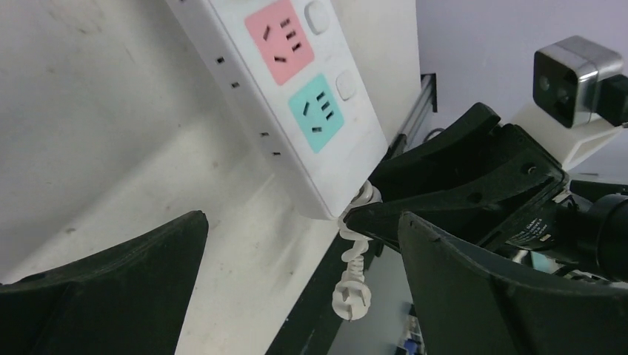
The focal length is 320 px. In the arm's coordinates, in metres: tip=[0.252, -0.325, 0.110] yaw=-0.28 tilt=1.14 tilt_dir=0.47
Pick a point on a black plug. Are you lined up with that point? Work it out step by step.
Black plug: at (611, 110)
Where the gripper would land, going straight down: (171, 189)
Error right in the image ≈ 0.120 m
Error up in the image ≈ 0.050 m
Image right, in the arm's axes = (cos(yaw), sin(yaw)) = (cos(-0.28), sin(-0.28)) = (0.961, -0.276)
Image up, in the arm's axes = (-sin(yaw), cos(yaw)) = (0.276, 0.961)
Move = error right × image right + error up × image up = 0.120 × (0.961, -0.276) + 0.050 × (0.276, 0.961) = (0.129, 0.015) m
New position = tip + move = (0.252, -0.325) + (0.129, 0.015) = (0.381, -0.310) m
Length of the move = √(0.129² + 0.015²) = 0.130 m
Lined up (within 0.02 m)? 0.130 ≥ 0.02, so no
